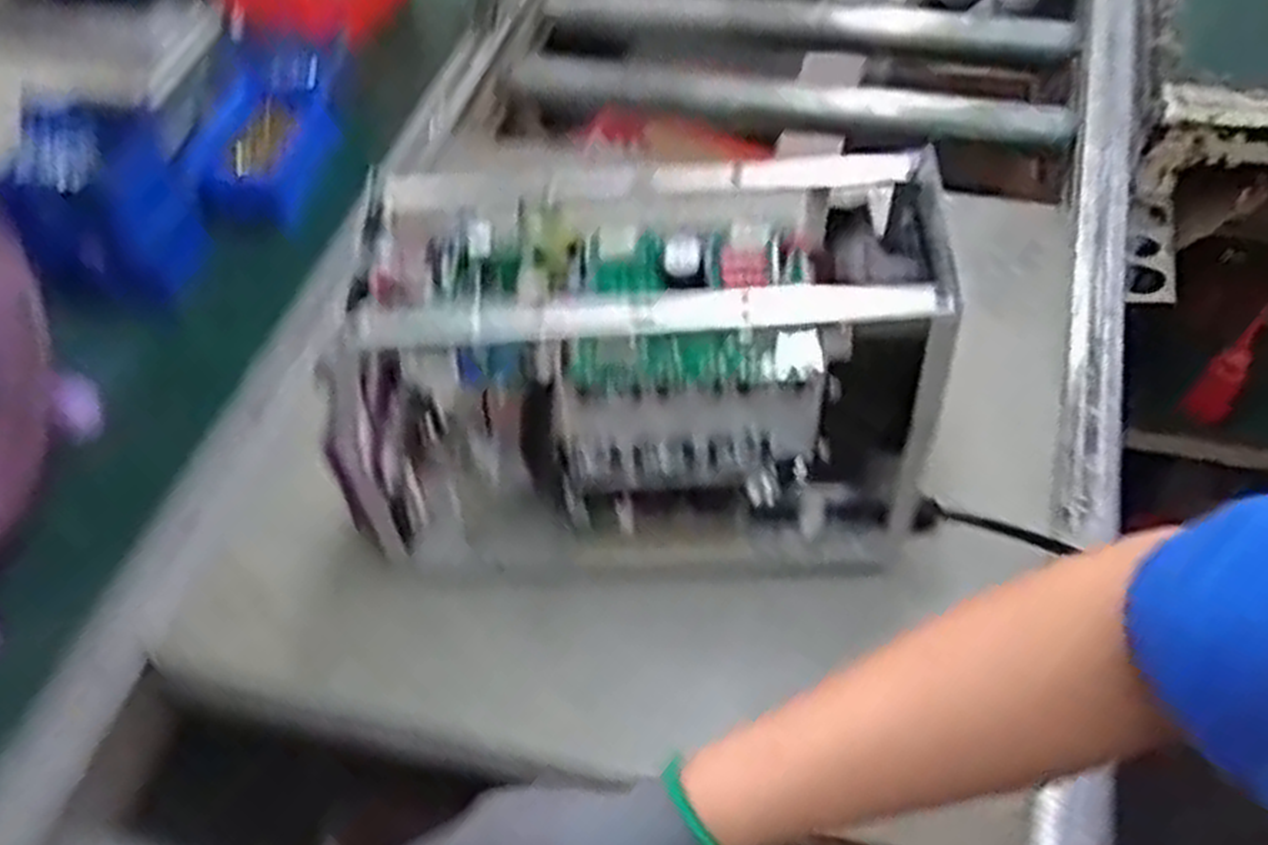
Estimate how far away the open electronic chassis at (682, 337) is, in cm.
65.9
